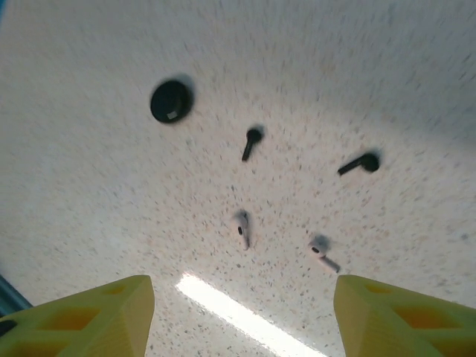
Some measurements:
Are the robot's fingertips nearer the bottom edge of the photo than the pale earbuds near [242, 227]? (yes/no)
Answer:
Yes.
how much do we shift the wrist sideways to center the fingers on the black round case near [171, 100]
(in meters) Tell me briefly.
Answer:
0.073 m left or so.
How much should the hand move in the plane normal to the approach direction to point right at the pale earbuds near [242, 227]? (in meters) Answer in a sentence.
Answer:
The gripper should go 0.001 m right and 0.083 m down.
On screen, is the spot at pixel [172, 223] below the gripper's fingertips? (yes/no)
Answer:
No.
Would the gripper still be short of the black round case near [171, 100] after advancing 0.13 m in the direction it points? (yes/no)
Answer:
Yes.
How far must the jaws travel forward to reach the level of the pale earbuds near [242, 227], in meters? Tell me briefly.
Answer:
0.152 m forward.
